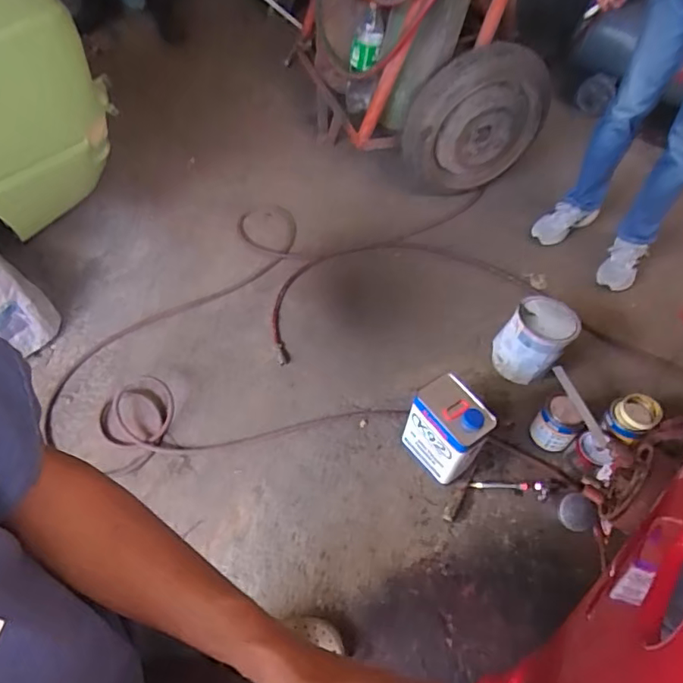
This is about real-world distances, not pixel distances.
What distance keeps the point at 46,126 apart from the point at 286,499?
107.2 cm

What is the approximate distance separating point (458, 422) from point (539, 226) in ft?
3.65

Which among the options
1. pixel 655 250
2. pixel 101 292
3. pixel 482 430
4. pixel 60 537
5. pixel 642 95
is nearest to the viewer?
pixel 60 537

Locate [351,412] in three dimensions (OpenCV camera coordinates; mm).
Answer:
(28, 206, 1505)

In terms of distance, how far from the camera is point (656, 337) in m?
1.69

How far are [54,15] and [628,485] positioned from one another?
4.745ft

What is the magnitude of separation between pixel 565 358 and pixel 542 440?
0.49m

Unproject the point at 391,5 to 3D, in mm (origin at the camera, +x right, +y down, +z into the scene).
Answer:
(147, -992, 1617)

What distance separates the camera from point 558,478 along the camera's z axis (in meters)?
1.38

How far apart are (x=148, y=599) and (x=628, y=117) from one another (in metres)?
1.78

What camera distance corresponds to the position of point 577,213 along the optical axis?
1.97 metres

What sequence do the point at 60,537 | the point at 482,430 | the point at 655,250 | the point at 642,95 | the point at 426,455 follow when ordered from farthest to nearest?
the point at 655,250
the point at 642,95
the point at 426,455
the point at 482,430
the point at 60,537

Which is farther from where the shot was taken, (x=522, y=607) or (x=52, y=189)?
(x=52, y=189)

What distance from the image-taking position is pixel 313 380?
5.122ft

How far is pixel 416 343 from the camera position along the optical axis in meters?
1.66

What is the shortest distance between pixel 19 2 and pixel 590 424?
5.346 ft

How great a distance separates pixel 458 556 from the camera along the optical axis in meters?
1.27

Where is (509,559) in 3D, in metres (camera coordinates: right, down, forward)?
(0.407, 0.532, 1.265)

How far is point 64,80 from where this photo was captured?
1250 millimetres

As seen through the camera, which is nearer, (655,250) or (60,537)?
(60,537)

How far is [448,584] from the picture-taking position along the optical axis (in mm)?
1237

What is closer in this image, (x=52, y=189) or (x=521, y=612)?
(x=521, y=612)

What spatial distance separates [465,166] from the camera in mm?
2053
